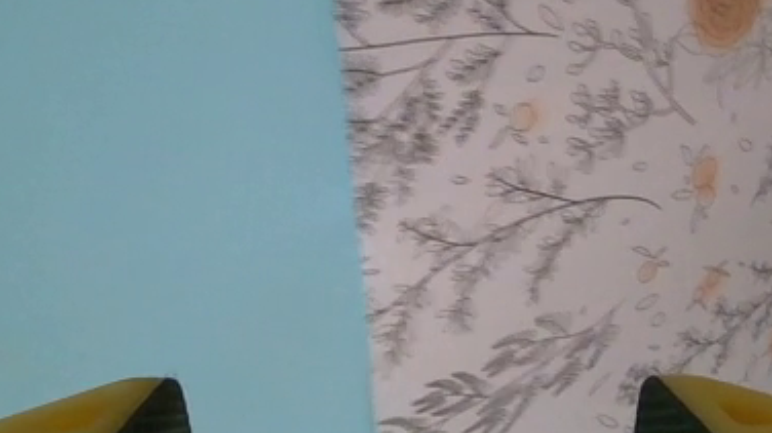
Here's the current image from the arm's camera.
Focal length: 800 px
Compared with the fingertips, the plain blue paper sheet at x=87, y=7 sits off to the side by 0.069m left.
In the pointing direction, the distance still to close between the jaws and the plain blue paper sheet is 0.096m.
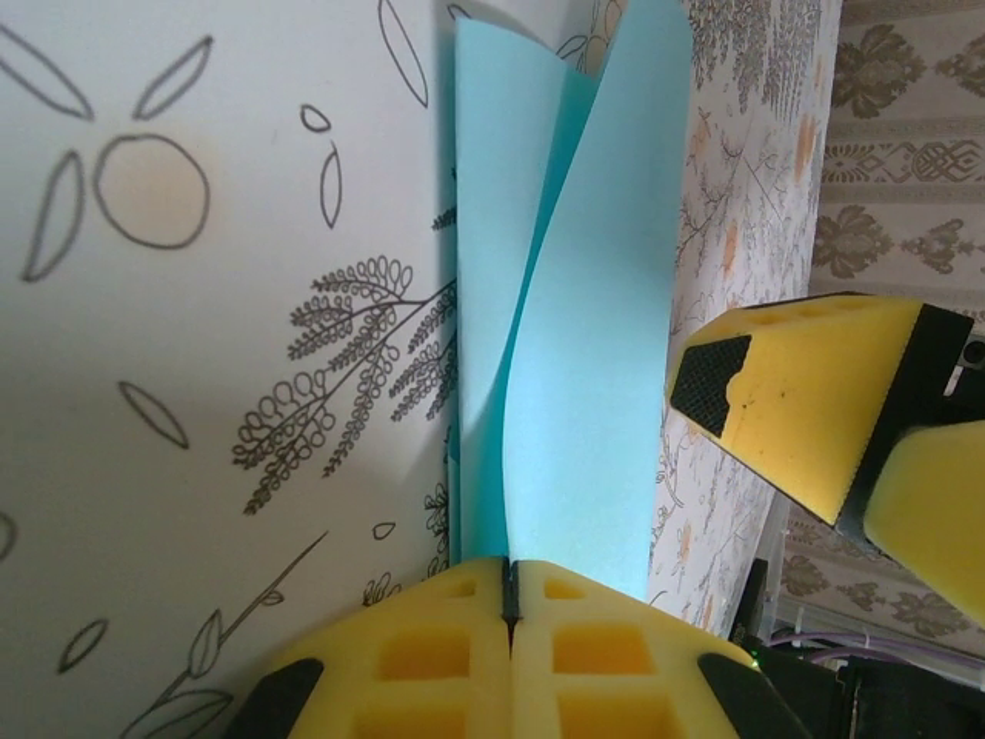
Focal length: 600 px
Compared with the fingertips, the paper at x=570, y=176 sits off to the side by 0.010m right.
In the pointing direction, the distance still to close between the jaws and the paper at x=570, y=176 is 0.029m.
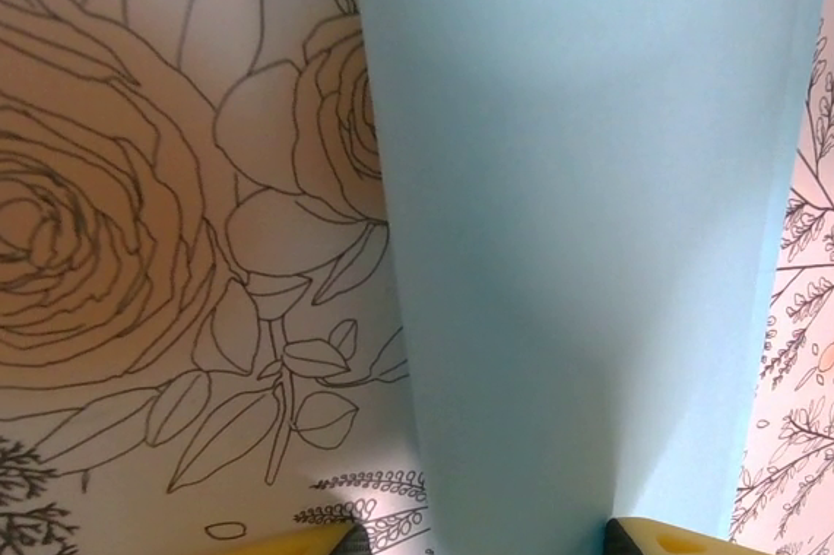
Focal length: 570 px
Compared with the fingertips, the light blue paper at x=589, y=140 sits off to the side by 0.014m right.
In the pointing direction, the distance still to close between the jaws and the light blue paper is 0.014m.
